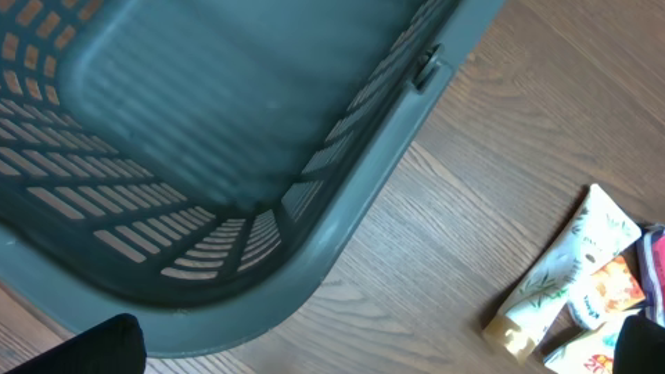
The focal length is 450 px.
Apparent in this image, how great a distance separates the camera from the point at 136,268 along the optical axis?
209mm

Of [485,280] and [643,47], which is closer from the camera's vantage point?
[485,280]

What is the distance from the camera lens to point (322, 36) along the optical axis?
0.447m

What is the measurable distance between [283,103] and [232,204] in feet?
0.354

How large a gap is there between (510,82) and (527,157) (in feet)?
0.284

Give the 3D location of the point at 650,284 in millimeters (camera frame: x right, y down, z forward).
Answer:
(345, 106, 458)

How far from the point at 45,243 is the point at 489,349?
430 millimetres

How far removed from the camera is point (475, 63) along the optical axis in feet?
1.602

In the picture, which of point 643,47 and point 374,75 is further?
point 643,47

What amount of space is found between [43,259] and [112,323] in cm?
11.0

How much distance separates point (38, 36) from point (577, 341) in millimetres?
580

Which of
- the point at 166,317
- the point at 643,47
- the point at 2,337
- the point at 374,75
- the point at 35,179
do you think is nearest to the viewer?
the point at 166,317

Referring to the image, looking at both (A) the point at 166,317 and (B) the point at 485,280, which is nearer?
(A) the point at 166,317

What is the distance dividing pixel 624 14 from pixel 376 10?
314 mm

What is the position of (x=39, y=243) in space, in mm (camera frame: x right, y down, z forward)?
(-111, 21, 181)

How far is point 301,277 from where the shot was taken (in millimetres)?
181

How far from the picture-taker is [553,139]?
1.613 feet

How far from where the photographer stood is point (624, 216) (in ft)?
1.558

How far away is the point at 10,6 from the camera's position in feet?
1.138

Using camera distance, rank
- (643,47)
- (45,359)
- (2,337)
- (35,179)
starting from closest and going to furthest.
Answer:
1. (45,359)
2. (35,179)
3. (2,337)
4. (643,47)

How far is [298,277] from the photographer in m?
0.180

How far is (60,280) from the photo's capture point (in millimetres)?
176

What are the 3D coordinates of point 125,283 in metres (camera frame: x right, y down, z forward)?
(-0.083, 0.039, 0.189)
